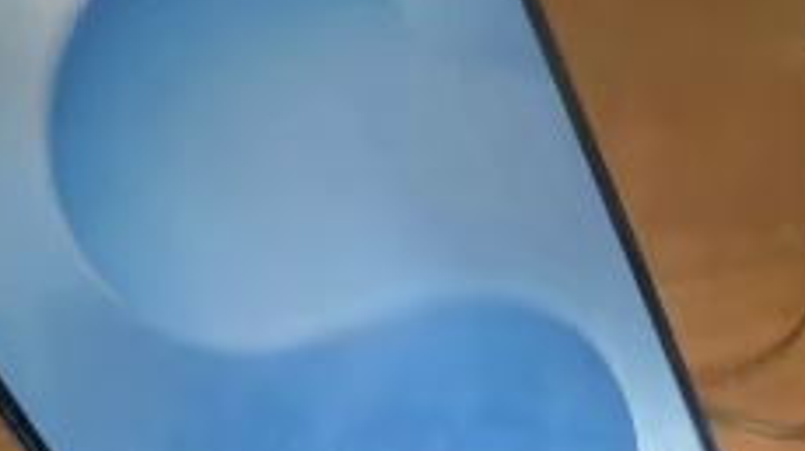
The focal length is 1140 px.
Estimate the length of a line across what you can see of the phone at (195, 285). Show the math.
True size ≈ 7.1 cm
Endpoints: (5, 417), (543, 46)
Size in the image = √((543 - 5)² + (417 - 46)²) = 654 px
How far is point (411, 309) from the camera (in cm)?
12.7
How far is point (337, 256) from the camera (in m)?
0.122
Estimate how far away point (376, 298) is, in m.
0.125
